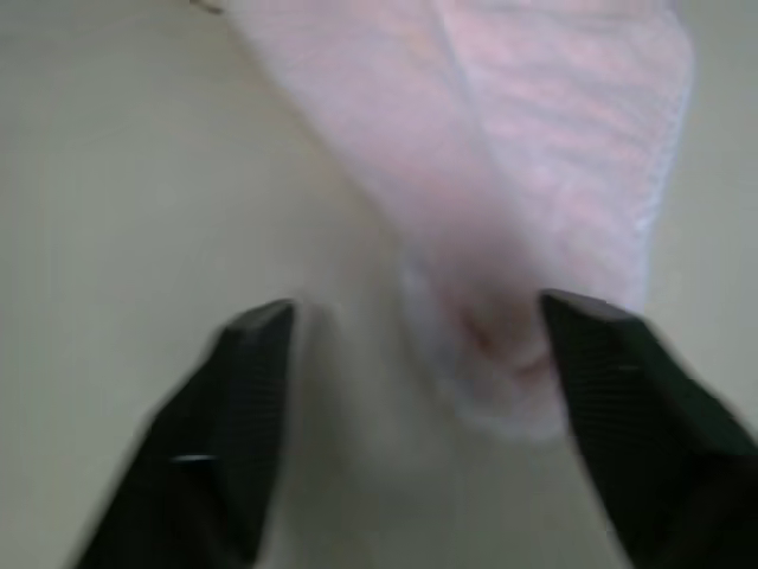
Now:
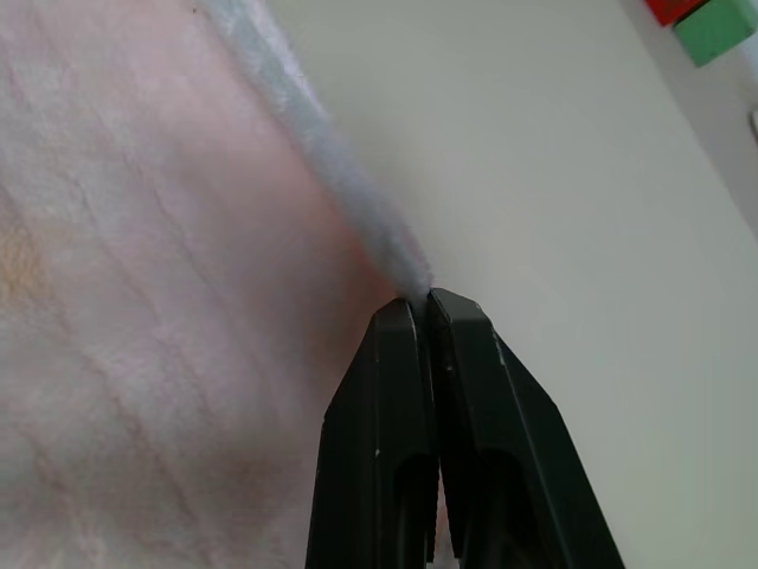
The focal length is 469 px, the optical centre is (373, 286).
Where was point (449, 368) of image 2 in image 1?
on the gripper
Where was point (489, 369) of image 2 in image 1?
on the gripper
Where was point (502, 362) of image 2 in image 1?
on the gripper
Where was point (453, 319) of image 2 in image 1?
on the gripper
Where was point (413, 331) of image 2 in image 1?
on the gripper
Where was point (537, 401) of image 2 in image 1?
on the gripper
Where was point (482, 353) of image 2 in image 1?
on the gripper
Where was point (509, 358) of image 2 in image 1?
on the gripper
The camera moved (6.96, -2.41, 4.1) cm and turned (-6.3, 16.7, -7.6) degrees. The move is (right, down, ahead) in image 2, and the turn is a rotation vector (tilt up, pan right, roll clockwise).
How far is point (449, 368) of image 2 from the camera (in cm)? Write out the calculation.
Match in image 1: it moves with the camera, so can't triangulate
Depth by eye ≈ 6.8 cm
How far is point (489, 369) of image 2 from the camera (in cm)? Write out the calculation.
Match in image 1: it moves with the camera, so can't triangulate
Depth by eye ≈ 6.7 cm
